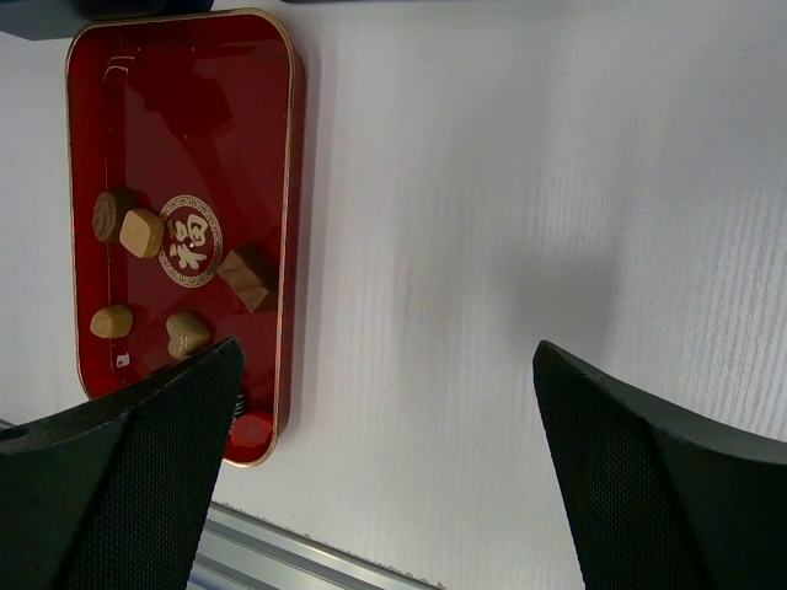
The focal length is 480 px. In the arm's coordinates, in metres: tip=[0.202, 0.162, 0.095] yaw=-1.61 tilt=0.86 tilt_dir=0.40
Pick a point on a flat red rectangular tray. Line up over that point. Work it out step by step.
Flat red rectangular tray: at (185, 98)
Going straight down, the gripper lands at: (468, 314)
Gap right in the picture ≈ -0.168 m
Gap up in the picture ≈ 0.115 m
Picture right, in the arm's axes = (cos(yaw), sin(yaw)) = (cos(-1.61), sin(-1.61)) = (-0.039, -0.999)
Picture up, in the arm's axes = (-sin(yaw), cos(yaw)) = (0.999, -0.039)
Move = gap right × picture right + gap up × picture up = -0.168 × (-0.039, -0.999) + 0.115 × (0.999, -0.039) = (0.121, 0.163) m
New position = tip + move = (0.202, 0.162) + (0.121, 0.163) = (0.323, 0.325) m
Distance to move = √(0.121² + 0.163²) = 0.203 m
Already lined up (within 0.02 m)? 0.203 ≥ 0.02, so no
